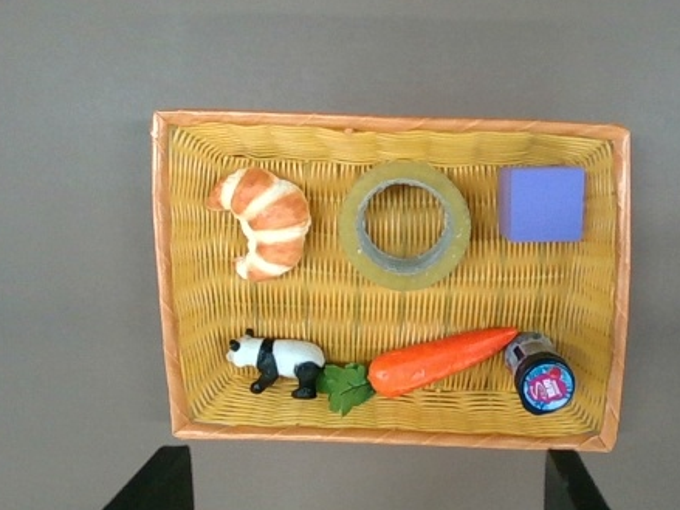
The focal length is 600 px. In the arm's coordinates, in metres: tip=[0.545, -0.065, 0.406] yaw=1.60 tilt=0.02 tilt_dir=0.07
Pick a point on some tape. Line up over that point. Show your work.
Tape: at (395, 273)
Spot straight below the gripper: (394, 282)
Error right in the picture ~ 0.001 m
Error up in the picture ~ 0.009 m
Picture right, in the arm's axes = (cos(yaw), sin(yaw)) = (cos(1.60), sin(1.60)) = (-0.029, 1.000)
Picture up, in the arm's axes = (-sin(yaw), cos(yaw)) = (-1.000, -0.029)
Move = error right * picture right + error up * picture up = 0.001 * (-0.029, 1.000) + 0.009 * (-1.000, -0.029) = (-0.009, 0.001) m
New position = tip + move = (0.545, -0.065) + (-0.009, 0.001) = (0.536, -0.064) m
Length of the move = sqrt((-0.009)**2 + 0.001**2) = 0.009 m
Lined up before moving (within 0.02 m)? 0.009 < 0.02, so yes
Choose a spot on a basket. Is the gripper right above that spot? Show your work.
Basket: at (564, 290)
Spot straight below the gripper: (394, 282)
Error right in the picture ~ 0.161 m
Error up in the picture ~ -0.018 m
Picture right, in the arm's axes = (cos(yaw), sin(yaw)) = (cos(1.60), sin(1.60)) = (-0.029, 1.000)
Picture up, in the arm's axes = (-sin(yaw), cos(yaw)) = (-1.000, -0.029)
Move = error right * picture right + error up * picture up = 0.161 * (-0.029, 1.000) + (-0.018) * (-1.000, -0.029) = (0.013, 0.162) m
New position = tip + move = (0.545, -0.065) + (0.013, 0.162) = (0.558, 0.097) m
Length of the move = sqrt(0.013**2 + 0.162**2) = 0.163 m
Lined up (within 0.02 m)? 0.163 >= 0.02, so no
